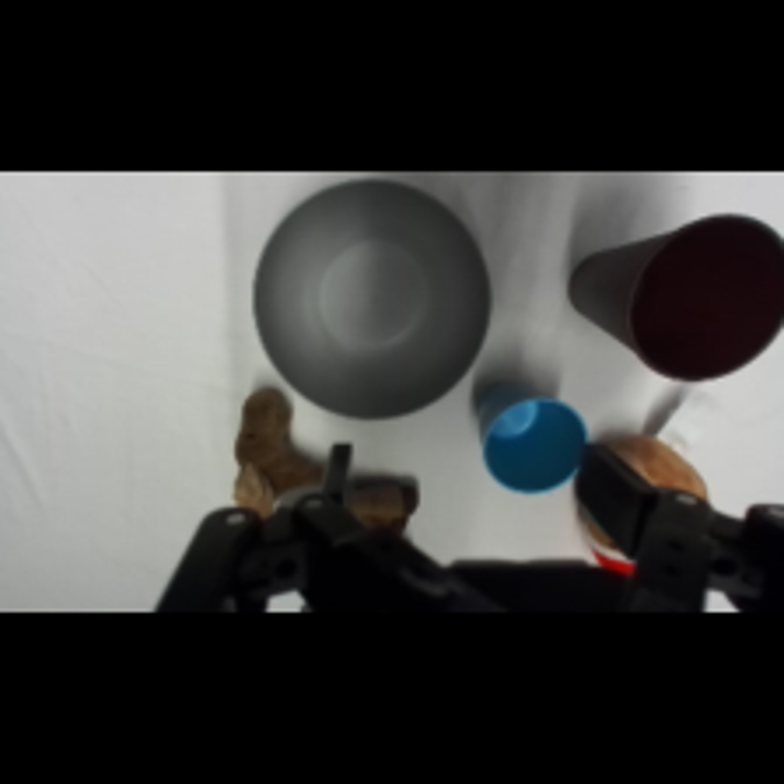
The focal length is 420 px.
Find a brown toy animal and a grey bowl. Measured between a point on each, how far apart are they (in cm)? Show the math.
Brown toy animal: at (281, 460), depth ≈ 37.6 cm
Grey bowl: at (372, 299), depth ≈ 36.4 cm
Difference in the image plane ≈ 16.3 cm
Depth difference = 37.6 - 36.4 = 1.2 cm
Distance = sqrt(difference in the image plane^2 + depth difference^2) = sqrt(16.3^2 + 1.2^2) = 16.3 cm
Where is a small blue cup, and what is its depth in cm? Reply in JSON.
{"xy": [533, 442], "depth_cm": 37.9}
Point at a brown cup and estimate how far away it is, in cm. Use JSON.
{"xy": [691, 299], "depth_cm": 30.2}
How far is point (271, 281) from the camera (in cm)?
32.5
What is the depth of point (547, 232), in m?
0.349
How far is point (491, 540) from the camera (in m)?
0.439
